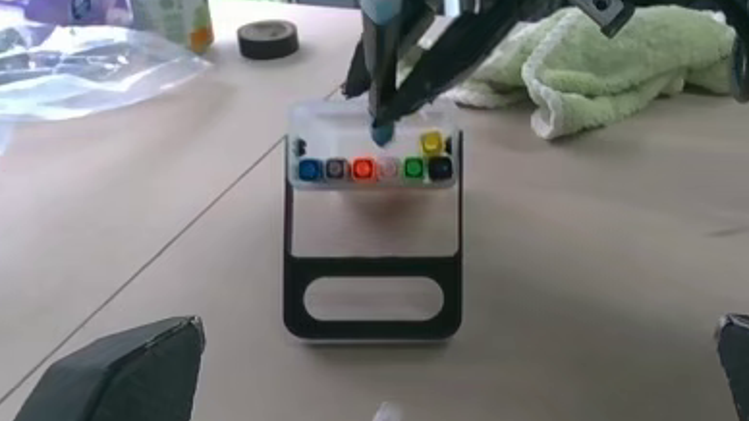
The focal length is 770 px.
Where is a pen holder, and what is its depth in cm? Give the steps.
Pixel: (334, 155)
Endpoints: (372, 141), (372, 340)
Size in the image = 340 - 141 = 199 px
True size ≈ 8.0 cm
Depth = focal length × true size / size in the image = 770 × 8.0 / 199 = 31.0 cm
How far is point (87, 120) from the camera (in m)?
0.503
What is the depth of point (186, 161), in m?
0.452
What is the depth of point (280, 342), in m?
0.319
